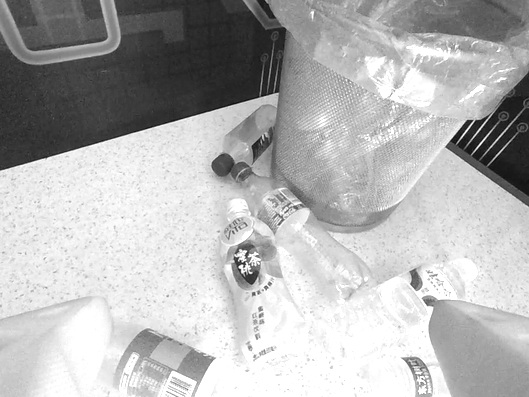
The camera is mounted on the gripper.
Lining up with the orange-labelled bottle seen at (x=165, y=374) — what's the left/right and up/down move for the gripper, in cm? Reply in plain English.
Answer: 8.8 centimetres left and 18.7 centimetres down to line up with the orange-labelled bottle seen at (x=165, y=374).
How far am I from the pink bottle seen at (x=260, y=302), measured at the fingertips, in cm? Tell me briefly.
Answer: Around 24.7 centimetres, I'd say.
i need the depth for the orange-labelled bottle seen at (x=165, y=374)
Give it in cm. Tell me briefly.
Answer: Maybe 27.5 centimetres.
